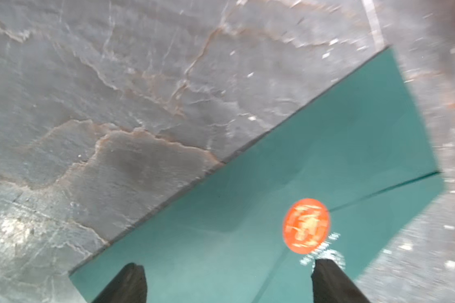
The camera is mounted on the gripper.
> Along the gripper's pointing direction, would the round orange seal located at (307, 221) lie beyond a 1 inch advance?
yes
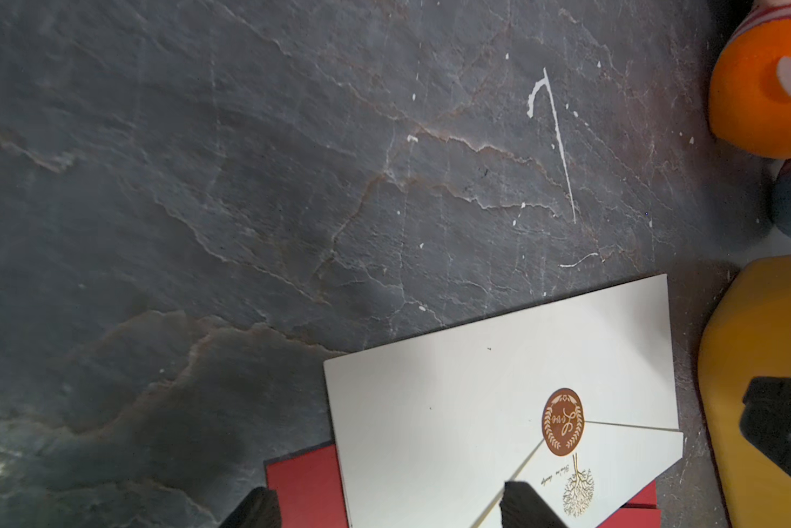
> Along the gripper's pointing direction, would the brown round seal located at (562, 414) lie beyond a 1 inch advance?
yes
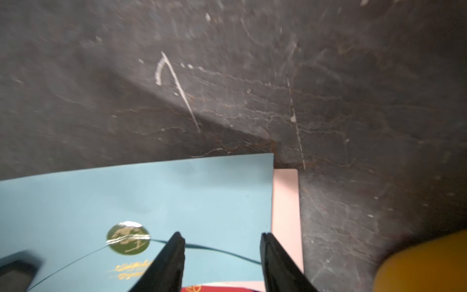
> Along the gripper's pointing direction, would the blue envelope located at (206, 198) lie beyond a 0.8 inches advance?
yes
